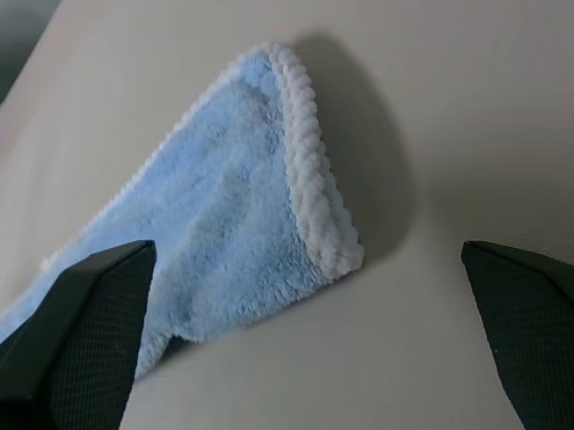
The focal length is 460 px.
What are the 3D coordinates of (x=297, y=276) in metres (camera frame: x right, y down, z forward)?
(0.003, 0.017, 0.128)

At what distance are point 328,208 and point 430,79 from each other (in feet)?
0.153

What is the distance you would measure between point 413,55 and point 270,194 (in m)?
0.059

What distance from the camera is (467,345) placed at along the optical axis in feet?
0.340

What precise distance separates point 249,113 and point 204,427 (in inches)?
4.24

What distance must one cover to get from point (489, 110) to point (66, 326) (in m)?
0.105

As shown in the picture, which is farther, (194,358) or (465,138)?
(194,358)

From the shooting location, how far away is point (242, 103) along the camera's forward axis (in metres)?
0.154

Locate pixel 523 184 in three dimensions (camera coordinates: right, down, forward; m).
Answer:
(0.053, -0.007, 0.106)

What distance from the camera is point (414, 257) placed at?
118 millimetres

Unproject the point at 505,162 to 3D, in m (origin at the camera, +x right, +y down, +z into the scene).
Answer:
(0.051, -0.012, 0.110)

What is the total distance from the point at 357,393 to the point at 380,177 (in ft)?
0.193

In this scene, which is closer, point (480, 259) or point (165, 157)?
point (480, 259)

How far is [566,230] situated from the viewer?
0.326 ft

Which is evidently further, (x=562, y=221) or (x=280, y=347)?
(x=280, y=347)

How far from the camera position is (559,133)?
0.340 ft

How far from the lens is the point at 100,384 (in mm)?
68

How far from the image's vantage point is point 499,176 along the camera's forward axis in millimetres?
110

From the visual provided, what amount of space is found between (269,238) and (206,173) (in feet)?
0.165

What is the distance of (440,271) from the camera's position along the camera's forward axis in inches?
4.43

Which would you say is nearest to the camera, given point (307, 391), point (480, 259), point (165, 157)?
point (480, 259)

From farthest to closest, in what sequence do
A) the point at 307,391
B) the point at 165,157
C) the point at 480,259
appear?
the point at 165,157 > the point at 307,391 > the point at 480,259

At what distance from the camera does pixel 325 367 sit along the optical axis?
0.128m
